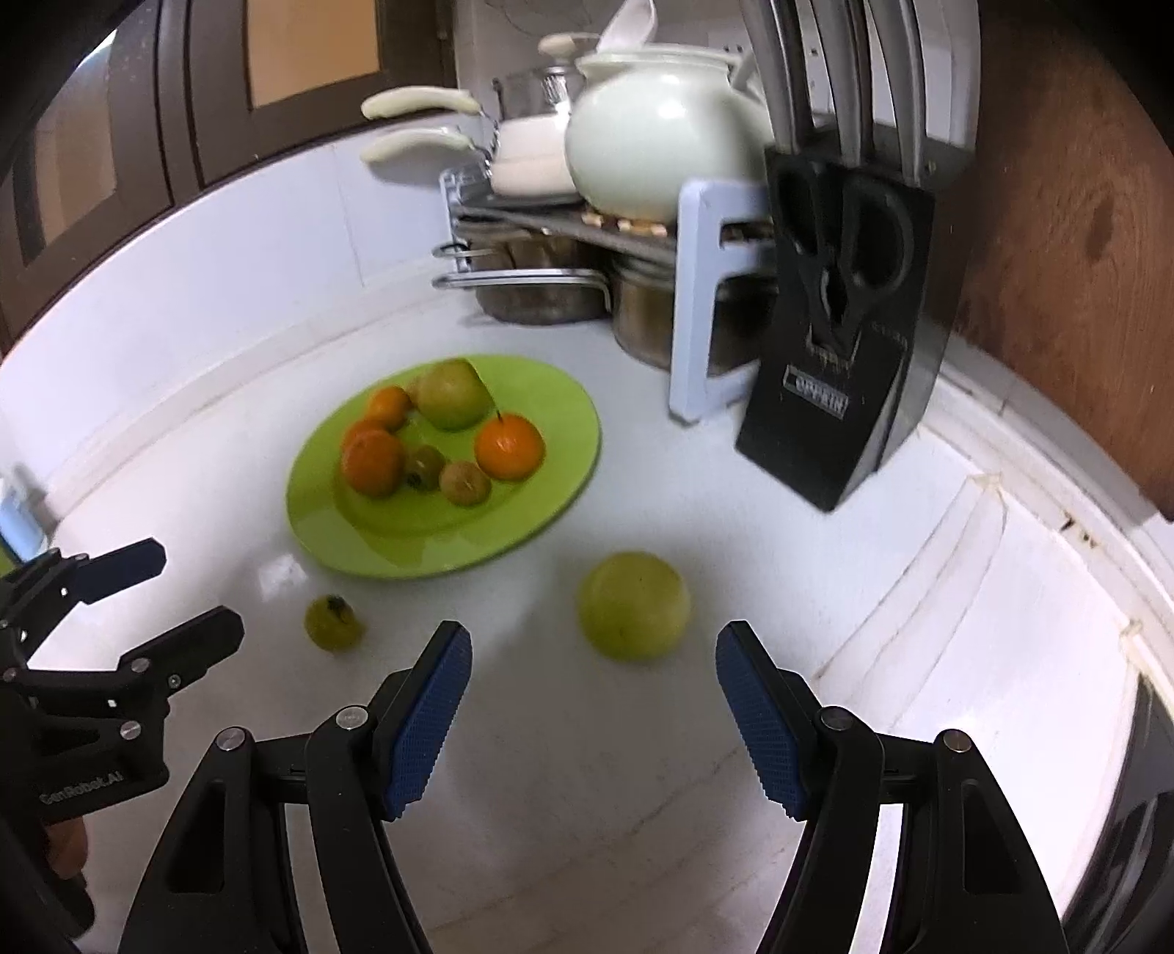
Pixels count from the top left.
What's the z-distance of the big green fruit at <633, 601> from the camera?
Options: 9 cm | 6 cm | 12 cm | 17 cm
17 cm
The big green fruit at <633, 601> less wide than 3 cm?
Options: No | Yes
No
